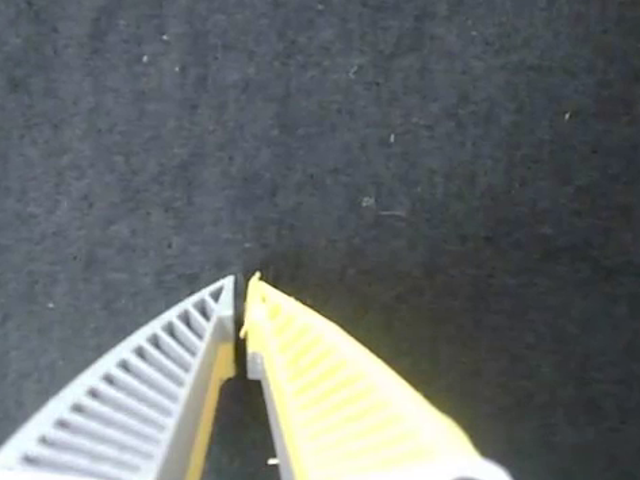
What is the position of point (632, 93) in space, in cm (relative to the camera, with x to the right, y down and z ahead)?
(6.6, -3.1, 13.4)

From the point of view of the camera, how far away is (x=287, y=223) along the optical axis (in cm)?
13.3

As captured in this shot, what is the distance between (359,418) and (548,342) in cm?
5.9

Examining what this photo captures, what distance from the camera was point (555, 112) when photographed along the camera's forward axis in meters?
0.134

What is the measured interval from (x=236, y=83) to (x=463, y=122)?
0.050 metres

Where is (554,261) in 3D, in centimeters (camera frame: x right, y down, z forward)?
(4.9, 0.4, 13.4)

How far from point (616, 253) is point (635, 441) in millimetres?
38

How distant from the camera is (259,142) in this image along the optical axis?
13.3cm

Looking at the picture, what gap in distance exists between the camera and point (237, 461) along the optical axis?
133 mm

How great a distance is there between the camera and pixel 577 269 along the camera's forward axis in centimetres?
13.4

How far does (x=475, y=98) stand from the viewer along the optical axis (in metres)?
0.134

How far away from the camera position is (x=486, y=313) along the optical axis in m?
0.134

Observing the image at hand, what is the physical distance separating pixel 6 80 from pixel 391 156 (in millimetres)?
89

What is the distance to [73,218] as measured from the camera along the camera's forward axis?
13.3cm

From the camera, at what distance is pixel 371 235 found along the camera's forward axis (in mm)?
133

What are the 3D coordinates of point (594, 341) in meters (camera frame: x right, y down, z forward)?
(0.056, 0.021, 0.134)

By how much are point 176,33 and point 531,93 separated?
0.078 m

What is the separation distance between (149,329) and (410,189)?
2.44 inches
